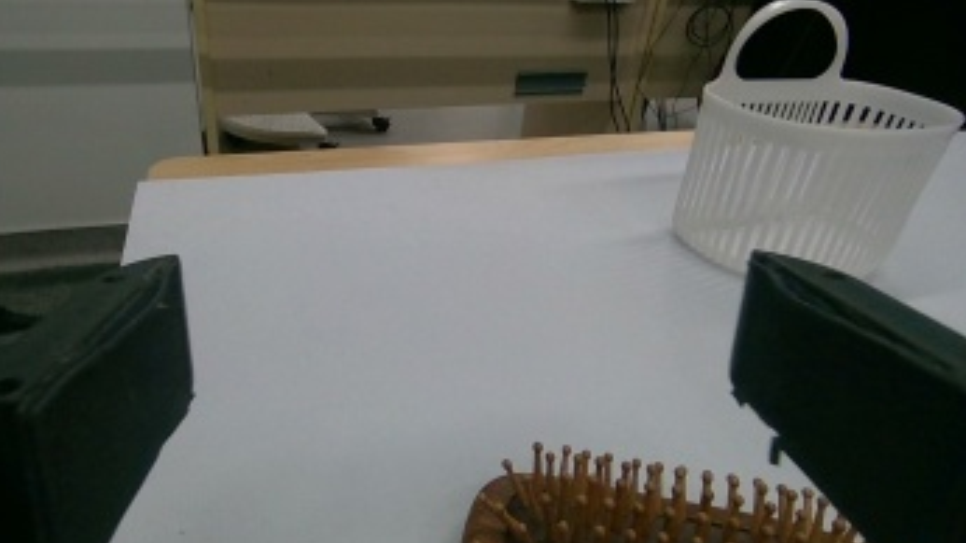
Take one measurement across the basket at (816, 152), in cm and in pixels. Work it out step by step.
Real span ≈ 12.8 cm
Opposite edges: (704, 95), (909, 211)
Span in pixels = √((909 − 704)² + (211 − 95)²) = 236 px
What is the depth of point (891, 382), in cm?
6.7
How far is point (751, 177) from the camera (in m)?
0.32
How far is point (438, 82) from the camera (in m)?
1.55
